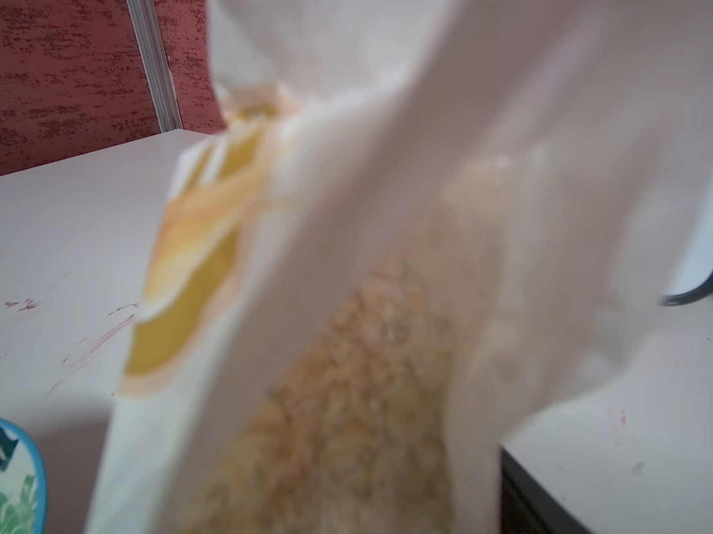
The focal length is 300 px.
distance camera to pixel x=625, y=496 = 15.6 cm
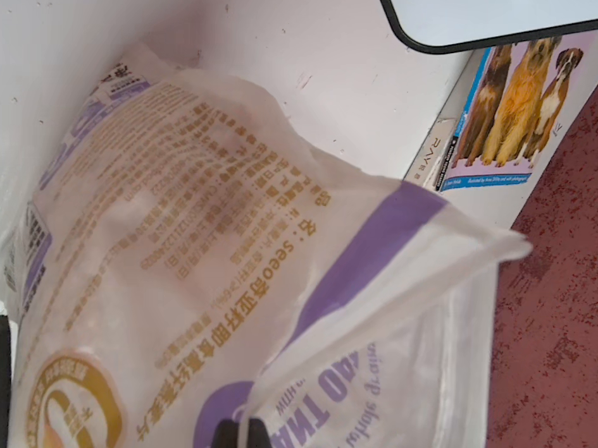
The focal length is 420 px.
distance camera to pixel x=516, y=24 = 23.4 cm
